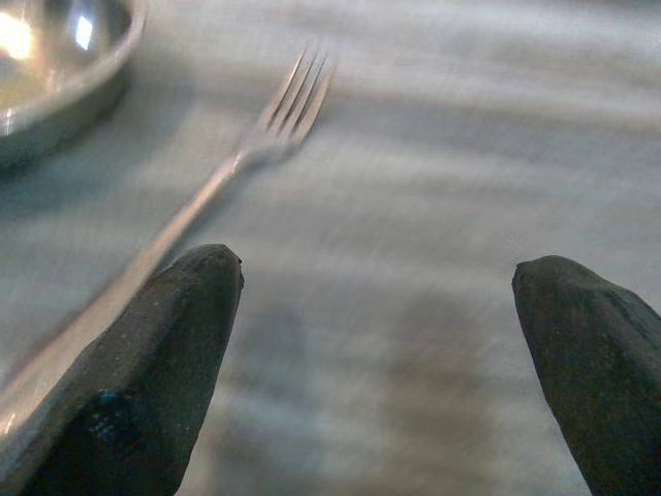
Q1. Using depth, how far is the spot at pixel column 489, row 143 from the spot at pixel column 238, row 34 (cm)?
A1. Around 13.9 centimeters, point to point.

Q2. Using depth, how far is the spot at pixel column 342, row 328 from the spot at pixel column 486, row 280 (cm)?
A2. Around 4.9 centimeters, point to point.

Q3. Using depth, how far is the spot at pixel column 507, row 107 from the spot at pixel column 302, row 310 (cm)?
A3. Around 14.0 centimeters, point to point.

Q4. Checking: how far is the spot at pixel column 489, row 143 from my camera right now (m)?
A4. Depth: 0.175 meters.

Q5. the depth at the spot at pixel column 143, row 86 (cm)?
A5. Roughly 18.3 centimeters from the viewpoint.

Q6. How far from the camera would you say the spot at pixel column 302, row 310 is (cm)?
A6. It's 12.2 centimeters away.

